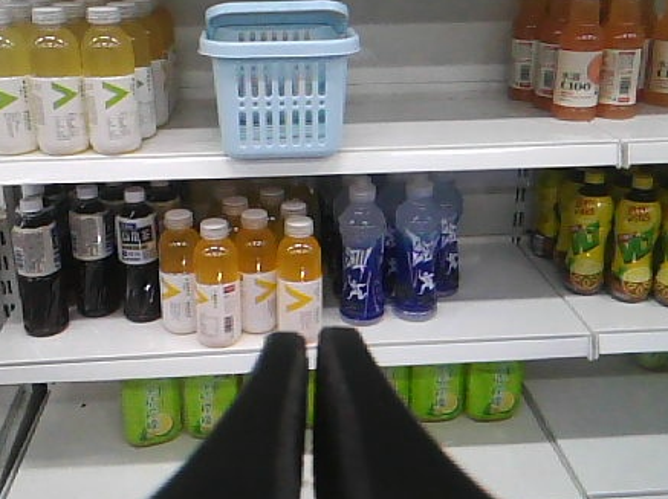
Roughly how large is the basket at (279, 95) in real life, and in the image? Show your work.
Actual size ≈ 18.9 cm
Opposite edges: (277, 1), (281, 155)
Apparent size = √((281 - 277)² + (155 - 1)²) = 154 px
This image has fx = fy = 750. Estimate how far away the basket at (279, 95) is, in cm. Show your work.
Distance from the camera = focal length · actual size / apparent size = 750 · 18.9 / 154 = 92.0 cm
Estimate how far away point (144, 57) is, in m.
1.024
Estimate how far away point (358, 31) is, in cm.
129.3
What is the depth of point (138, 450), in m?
1.264
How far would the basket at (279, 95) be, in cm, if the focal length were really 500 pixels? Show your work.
Distance from the camera = focal length · actual size / apparent size = 500 · 18.9 / 154 = 61.4 cm
